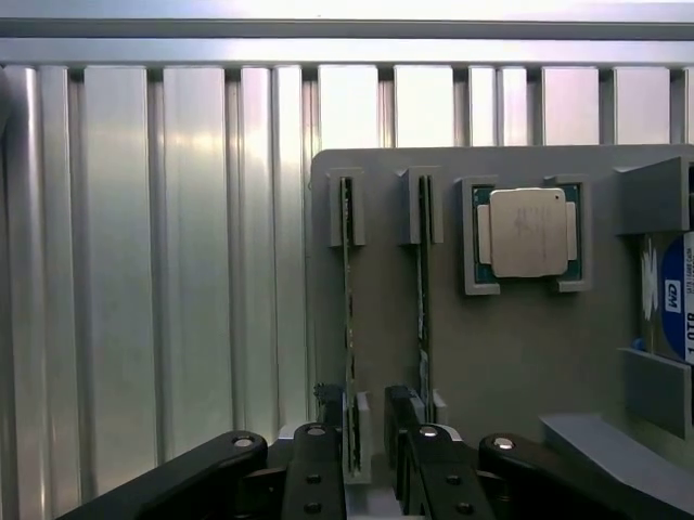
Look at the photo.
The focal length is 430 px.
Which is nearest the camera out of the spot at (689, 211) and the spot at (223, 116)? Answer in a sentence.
Looking at the spot at (689, 211) and the spot at (223, 116), what sits nearer the lens is the spot at (689, 211).

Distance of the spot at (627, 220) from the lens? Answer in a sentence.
The distance between the lens and the spot at (627, 220) is 8.5 inches.

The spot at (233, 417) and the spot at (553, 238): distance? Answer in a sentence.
A straight line from the spot at (233, 417) to the spot at (553, 238) would be 7.3 inches long.

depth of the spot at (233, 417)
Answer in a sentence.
From the viewpoint of this photo, the spot at (233, 417) is 8.8 inches away.

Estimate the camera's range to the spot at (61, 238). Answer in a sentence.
The spot at (61, 238) has a depth from the camera of 8.5 inches.

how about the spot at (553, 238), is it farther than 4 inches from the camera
yes

